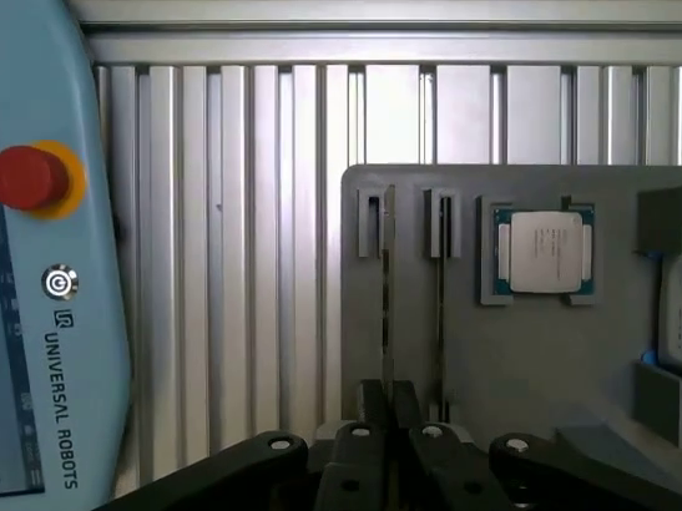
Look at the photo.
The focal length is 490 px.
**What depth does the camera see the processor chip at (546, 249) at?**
Roughly 25.1 cm

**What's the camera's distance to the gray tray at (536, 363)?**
Roughly 26.6 cm

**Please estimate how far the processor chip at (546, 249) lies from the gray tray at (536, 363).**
Roughly 6.4 cm

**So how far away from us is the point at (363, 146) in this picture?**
Roughly 27.4 cm

